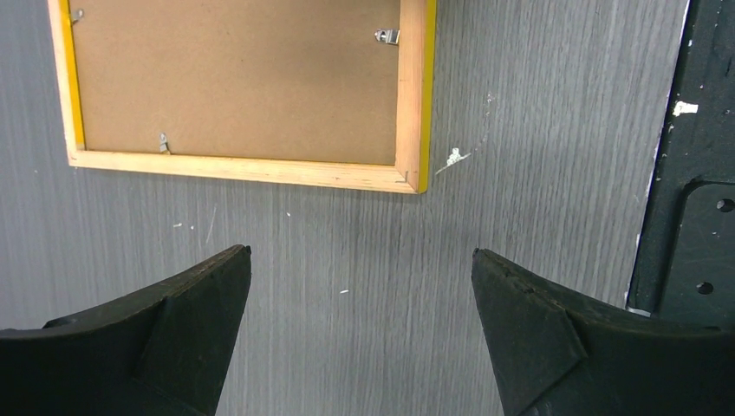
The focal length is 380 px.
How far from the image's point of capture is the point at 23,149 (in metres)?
0.401

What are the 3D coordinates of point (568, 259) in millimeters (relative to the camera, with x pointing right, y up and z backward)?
(112, -27, -208)

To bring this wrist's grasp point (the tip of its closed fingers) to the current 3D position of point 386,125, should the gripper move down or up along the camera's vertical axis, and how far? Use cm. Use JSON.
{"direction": "up", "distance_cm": 6.9}

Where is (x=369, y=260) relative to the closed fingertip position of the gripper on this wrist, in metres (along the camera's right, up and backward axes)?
(0.004, -0.016, -0.108)

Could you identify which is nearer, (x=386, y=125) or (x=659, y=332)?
(x=659, y=332)

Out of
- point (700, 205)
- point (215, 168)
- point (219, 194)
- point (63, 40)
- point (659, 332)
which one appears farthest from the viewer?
point (63, 40)

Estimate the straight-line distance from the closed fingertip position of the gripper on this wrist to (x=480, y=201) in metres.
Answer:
0.103

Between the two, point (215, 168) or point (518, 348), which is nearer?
point (518, 348)

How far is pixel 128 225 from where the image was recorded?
35.3 cm

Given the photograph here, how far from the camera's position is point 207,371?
10.8cm

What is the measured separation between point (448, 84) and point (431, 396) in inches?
8.06

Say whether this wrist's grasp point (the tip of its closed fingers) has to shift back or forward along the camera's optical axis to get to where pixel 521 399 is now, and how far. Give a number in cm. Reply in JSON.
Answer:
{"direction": "back", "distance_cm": 4.7}

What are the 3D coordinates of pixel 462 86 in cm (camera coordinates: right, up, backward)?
(5.5, 7.1, -21.5)

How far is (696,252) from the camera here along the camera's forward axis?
7.00 inches

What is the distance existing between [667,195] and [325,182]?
185 millimetres

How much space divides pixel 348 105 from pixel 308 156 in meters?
0.044

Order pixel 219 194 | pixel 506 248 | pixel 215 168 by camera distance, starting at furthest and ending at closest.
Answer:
pixel 219 194, pixel 215 168, pixel 506 248

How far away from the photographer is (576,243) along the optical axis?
0.204 metres

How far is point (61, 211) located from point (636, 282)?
0.506m

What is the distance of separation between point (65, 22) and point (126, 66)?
8.0 cm

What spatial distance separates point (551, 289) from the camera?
0.324 ft

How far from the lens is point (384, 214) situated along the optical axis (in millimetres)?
247

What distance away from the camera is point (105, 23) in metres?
0.308

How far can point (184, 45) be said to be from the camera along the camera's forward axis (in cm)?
27.9

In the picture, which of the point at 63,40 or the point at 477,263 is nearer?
the point at 477,263

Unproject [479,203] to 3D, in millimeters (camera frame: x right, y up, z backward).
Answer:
(67, 4, -221)

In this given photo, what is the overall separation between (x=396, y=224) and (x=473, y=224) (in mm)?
49
